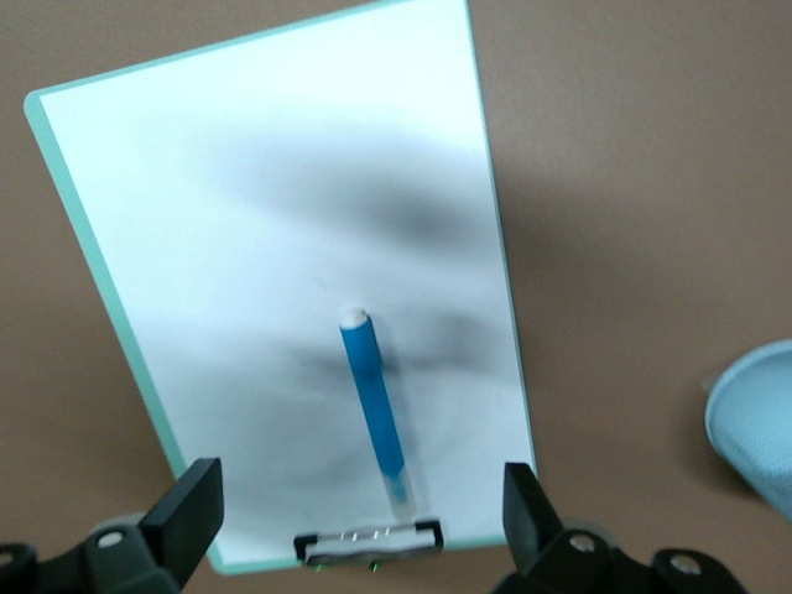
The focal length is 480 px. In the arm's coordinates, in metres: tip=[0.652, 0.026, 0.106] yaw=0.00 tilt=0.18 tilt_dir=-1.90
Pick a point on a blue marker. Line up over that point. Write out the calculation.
Blue marker: at (359, 337)
Where the gripper would land: (388, 353)
Offset right in the picture ≈ -0.015 m
Offset up in the picture ≈ 0.014 m
Picture right, in the arm's axes = (cos(yaw), sin(yaw)) = (cos(0.00), sin(0.00)) = (1.000, 0.000)
Picture up, in the arm's axes = (-sin(yaw), cos(yaw)) = (0.000, 1.000)
Move = offset right × picture right + offset up × picture up = -0.015 × (1.000, 0.000) + 0.014 × (0.000, 1.000) = (-0.015, 0.014) m
Target = tip + move = (0.652, 0.026) + (-0.015, 0.014) = (0.637, 0.040) m
Length of the move = √((-0.015)² + 0.014²) = 0.021 m
Lined up already (within 0.02 m)? 0.021 ≥ 0.02, so no
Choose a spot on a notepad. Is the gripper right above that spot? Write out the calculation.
Notepad: at (262, 185)
Where the gripper would land: (388, 353)
Offset right in the picture ≈ -0.063 m
Offset up in the picture ≈ 0.091 m
Picture right, in the arm's axes = (cos(yaw), sin(yaw)) = (cos(0.00), sin(0.00)) = (1.000, 0.000)
Picture up, in the arm's axes = (-sin(yaw), cos(yaw)) = (0.000, 1.000)
Move = offset right × picture right + offset up × picture up = -0.063 × (1.000, 0.000) + 0.091 × (0.000, 1.000) = (-0.063, 0.091) m
Target = tip + move = (0.652, 0.026) + (-0.063, 0.091) = (0.589, 0.117) m
Length of the move = √((-0.063)² + 0.091²) = 0.111 m
Lined up (within 0.02 m)? 0.111 ≥ 0.02, so no
